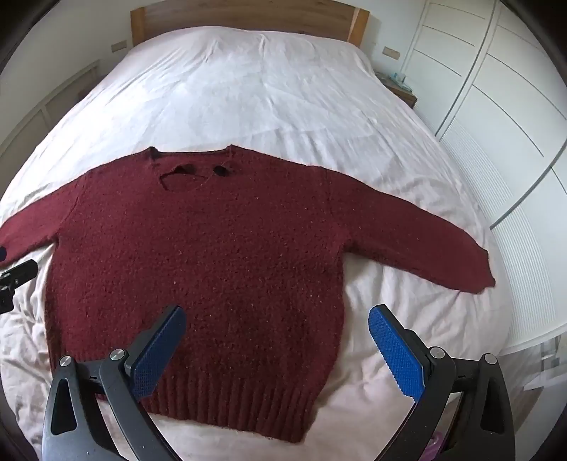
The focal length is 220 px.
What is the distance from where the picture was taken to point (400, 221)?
0.339m

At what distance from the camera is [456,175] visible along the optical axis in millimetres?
502

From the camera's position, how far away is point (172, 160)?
1.179ft

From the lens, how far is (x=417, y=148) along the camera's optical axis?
525mm

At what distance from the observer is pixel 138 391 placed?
0.171ft

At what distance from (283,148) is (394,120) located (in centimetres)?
50.6

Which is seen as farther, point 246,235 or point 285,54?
point 285,54

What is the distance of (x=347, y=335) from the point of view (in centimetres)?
24.7

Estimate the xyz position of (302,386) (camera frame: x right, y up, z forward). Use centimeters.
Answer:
(3.1, -16.5, 21.0)

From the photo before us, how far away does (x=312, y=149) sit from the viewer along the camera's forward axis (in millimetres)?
432

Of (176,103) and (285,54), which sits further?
(285,54)

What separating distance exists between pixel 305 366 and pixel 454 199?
55.5 centimetres

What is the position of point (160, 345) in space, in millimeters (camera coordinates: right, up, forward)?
(-49, -44, 76)

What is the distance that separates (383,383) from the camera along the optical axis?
213 mm

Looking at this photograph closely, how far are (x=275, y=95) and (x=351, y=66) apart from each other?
793mm

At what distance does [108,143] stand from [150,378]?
578mm

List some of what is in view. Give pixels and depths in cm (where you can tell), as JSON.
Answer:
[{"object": "wooden headboard", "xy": [248, 17]}, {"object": "small nightstand", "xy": [399, 90], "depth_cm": 121.4}]

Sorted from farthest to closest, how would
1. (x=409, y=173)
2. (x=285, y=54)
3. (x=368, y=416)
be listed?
(x=285, y=54), (x=409, y=173), (x=368, y=416)
